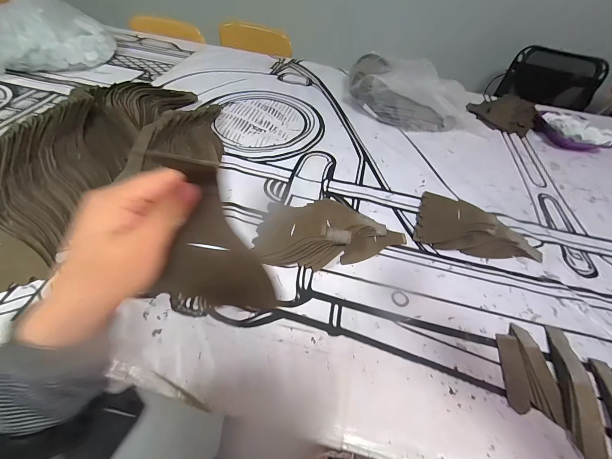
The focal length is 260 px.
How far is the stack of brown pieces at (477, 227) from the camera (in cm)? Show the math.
Edge pixels: (415, 225), (542, 254)
Real size: about 27.8 cm
Size in the image = sqrt((542 - 415)^2 + (254 - 225)^2) = 130 px
Depth = focal length * real size / size in the image = 260 * 27.8 / 130 = 55.6 cm
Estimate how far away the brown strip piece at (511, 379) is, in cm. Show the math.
Edge pixels: (507, 334), (522, 414)
Real size: about 12.1 cm
Size in the image = sqrt((522 - 507)^2 + (414 - 334)^2) = 81 px
Depth = focal length * real size / size in the image = 260 * 12.1 / 81 = 38.8 cm
